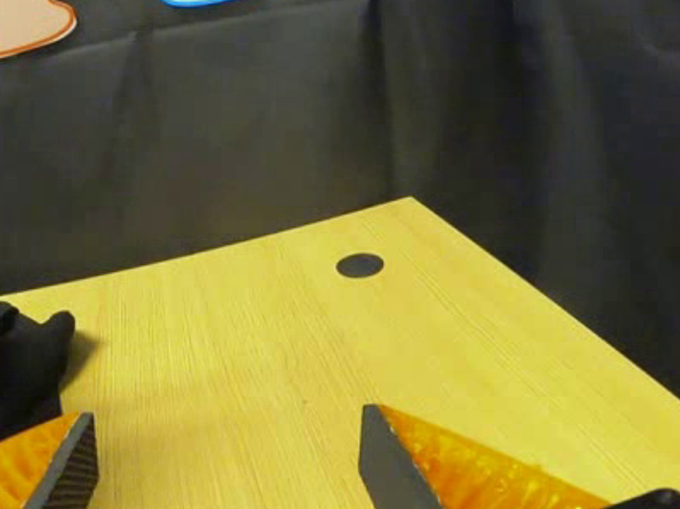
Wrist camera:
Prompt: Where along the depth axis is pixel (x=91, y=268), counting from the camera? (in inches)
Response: Somewhere near 28.6 inches.

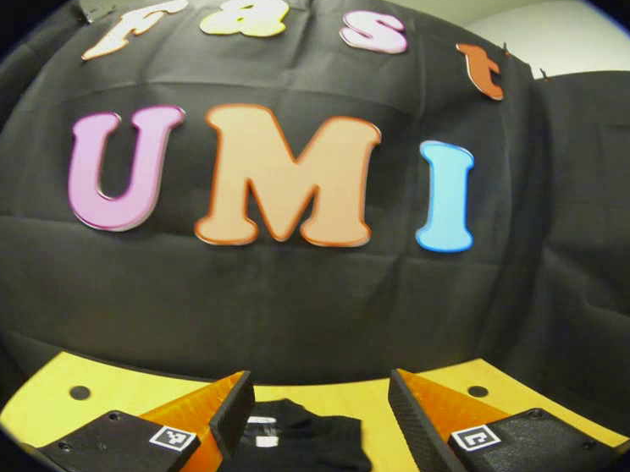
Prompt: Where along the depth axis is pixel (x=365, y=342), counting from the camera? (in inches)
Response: Somewhere near 21.8 inches.

